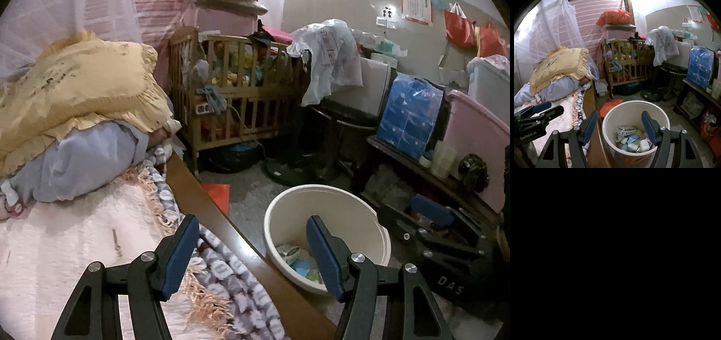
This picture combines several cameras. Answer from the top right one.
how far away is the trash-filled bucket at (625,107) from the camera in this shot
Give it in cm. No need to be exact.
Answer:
39 cm
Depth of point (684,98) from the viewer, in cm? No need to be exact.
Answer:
67 cm
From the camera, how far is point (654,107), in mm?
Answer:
344 mm
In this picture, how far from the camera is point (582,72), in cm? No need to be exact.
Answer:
49 cm
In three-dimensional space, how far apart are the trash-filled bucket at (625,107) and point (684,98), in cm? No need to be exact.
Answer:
77 cm
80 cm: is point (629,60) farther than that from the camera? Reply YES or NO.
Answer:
YES
